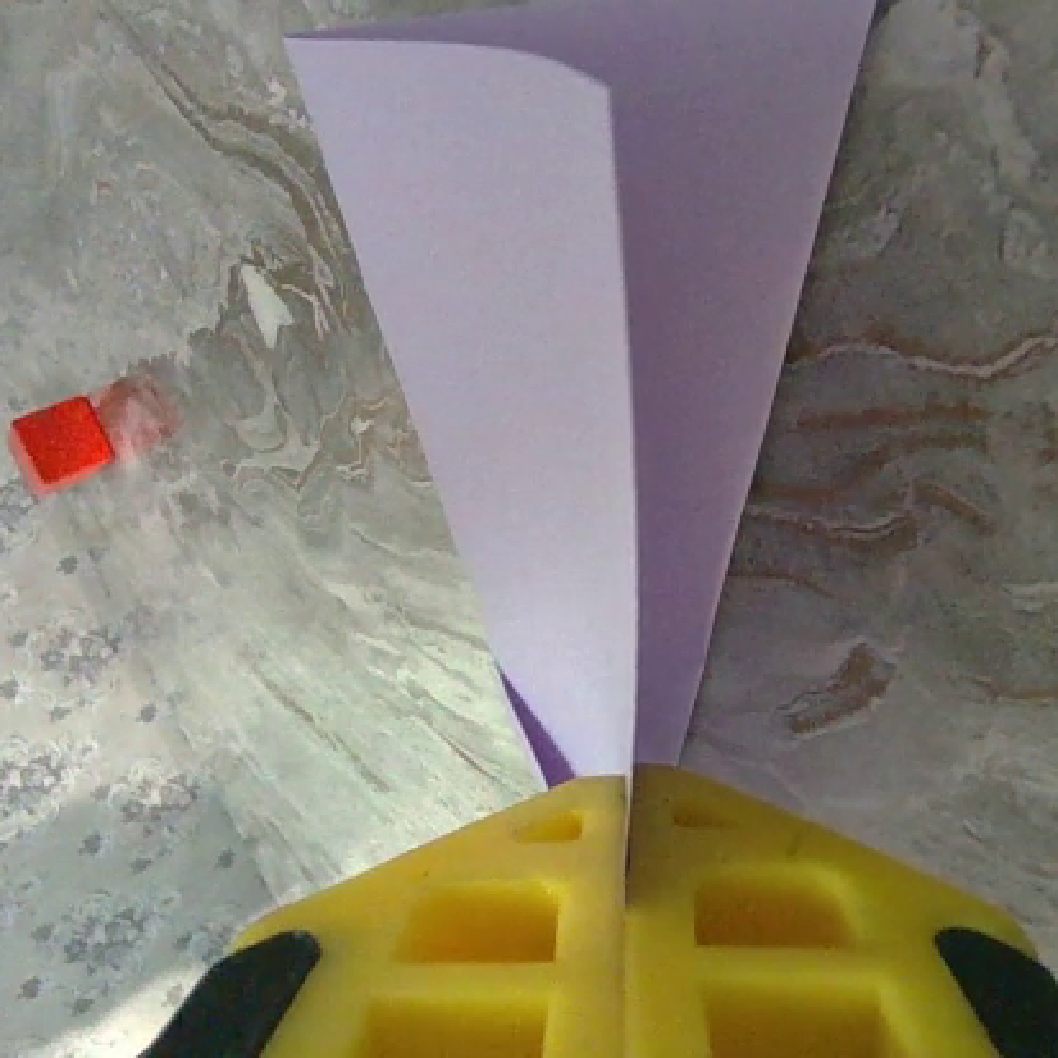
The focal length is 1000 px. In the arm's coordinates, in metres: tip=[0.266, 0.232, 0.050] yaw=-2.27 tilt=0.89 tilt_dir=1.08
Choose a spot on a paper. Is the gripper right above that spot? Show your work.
Paper: at (580, 185)
Going straight down, the gripper lands at: (868, 642)
Offset right in the picture ≈ -0.025 m
Offset up in the picture ≈ 0.050 m
Picture right, in the arm's axes = (cos(yaw), sin(yaw)) = (cos(-2.27), sin(-2.27)) = (-0.644, -0.765)
Picture up, in the arm's axes = (-sin(yaw), cos(yaw)) = (0.765, -0.644)
Move = offset right · picture right + offset up · picture up = -0.025 · (-0.644, -0.765) + 0.050 · (0.765, -0.644) = (0.054, -0.013) m
New position = tip + move = (0.266, 0.232) + (0.054, -0.013) = (0.320, 0.219) m
Length of the move = √(0.054² + (-0.013)²) = 0.056 m
Lined up (within 0.02 m)? 0.056 ≥ 0.02, so no
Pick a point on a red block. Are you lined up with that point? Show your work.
Red block: at (62, 444)
Going straight down, the gripper lands at: (868, 642)
Offset right in the picture ≈ -0.368 m
Offset up in the picture ≈ -0.147 m (measured parallel to the ground, though from here the point appears above the landing spot)
Picture right, in the arm's axes = (cos(yaw), sin(yaw)) = (cos(-2.27), sin(-2.27)) = (-0.644, -0.765)
Picture up, in the arm's axes = (-sin(yaw), cos(yaw)) = (0.765, -0.644)
Move = offset right · picture right + offset up · picture up = -0.368 · (-0.644, -0.765) + (-0.147) · (0.765, -0.644) = (0.125, 0.376) m
New position = tip + move = (0.266, 0.232) + (0.125, 0.376) = (0.391, 0.608) m
Length of the move = √(0.125² + 0.376²) = 0.396 m
Lined up (within 0.02 m)? 0.396 ≥ 0.02, so no
